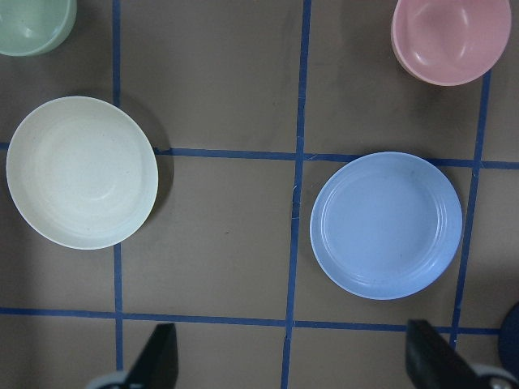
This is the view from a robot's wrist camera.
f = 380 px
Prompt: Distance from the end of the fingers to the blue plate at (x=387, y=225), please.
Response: 0.39 meters.

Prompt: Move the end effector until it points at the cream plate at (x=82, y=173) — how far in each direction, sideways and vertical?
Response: Left by 0.26 meters / up by 0.05 meters.

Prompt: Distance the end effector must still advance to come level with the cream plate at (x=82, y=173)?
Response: 0.36 meters.

